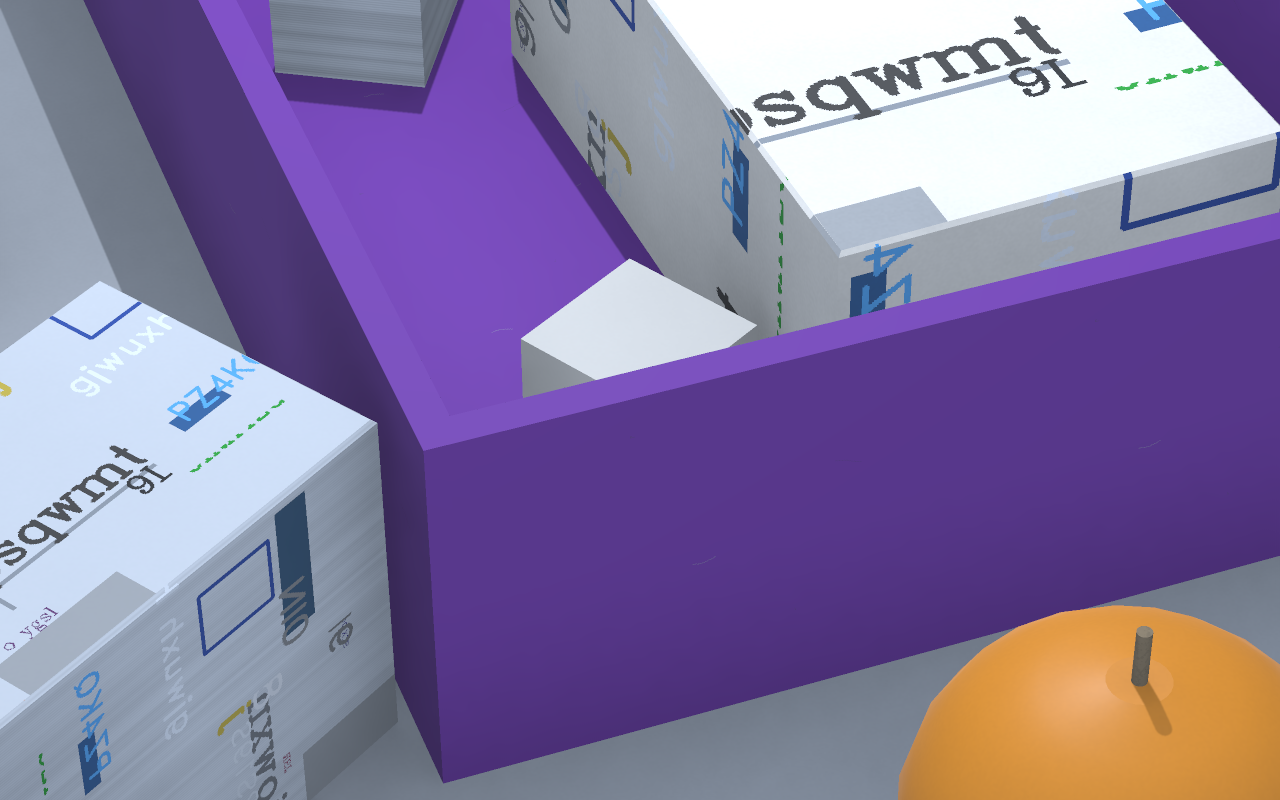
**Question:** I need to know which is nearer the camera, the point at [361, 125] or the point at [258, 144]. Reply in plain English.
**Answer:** The point at [258, 144], I think.

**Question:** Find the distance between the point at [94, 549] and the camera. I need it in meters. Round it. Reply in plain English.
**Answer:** Roughly 0.58 m from the viewpoint.

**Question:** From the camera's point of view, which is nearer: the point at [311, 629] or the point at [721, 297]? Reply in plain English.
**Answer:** The point at [311, 629] is closest.

